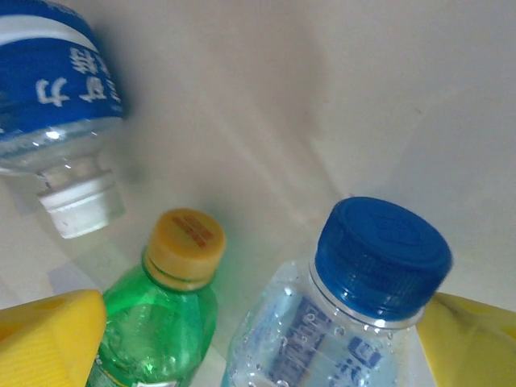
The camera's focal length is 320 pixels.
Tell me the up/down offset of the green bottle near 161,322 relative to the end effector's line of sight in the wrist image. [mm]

It's 36 millimetres down.

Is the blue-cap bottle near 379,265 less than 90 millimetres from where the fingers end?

Yes

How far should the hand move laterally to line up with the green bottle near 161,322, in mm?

42 millimetres left, roughly.

